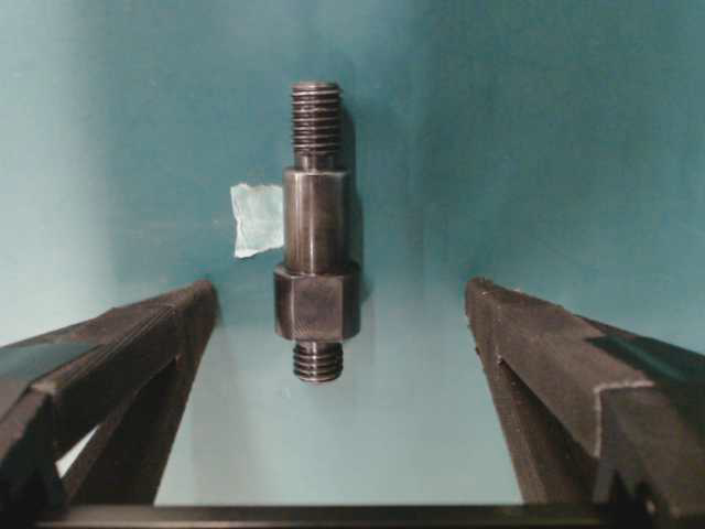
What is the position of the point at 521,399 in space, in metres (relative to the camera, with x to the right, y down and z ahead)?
(0.032, 0.023, 0.131)

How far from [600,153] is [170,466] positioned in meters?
0.130

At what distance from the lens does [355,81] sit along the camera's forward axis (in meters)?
0.155

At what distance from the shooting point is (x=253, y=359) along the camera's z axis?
0.571 ft

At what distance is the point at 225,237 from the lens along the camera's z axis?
0.163m

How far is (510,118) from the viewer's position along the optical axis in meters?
0.161

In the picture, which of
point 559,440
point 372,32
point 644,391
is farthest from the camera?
point 372,32

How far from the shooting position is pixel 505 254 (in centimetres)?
17.1

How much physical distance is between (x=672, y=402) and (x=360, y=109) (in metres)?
0.096

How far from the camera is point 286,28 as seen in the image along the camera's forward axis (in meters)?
0.150

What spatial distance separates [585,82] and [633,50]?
12mm

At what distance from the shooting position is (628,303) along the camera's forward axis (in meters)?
0.179

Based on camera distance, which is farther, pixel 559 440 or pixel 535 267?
pixel 535 267

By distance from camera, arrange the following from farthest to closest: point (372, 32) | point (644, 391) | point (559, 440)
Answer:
point (372, 32), point (559, 440), point (644, 391)

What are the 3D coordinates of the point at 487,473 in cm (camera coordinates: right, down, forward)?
(3.7, 5.3, 19.1)

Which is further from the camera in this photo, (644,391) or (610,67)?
(610,67)

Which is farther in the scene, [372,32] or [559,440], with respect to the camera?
[372,32]

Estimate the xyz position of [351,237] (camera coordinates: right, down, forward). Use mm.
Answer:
(1, -9, 166)

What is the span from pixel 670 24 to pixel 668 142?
0.026 meters

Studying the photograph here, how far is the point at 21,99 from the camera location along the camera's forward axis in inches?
5.88

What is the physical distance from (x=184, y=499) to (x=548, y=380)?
0.379 ft

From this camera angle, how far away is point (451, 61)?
0.155 metres
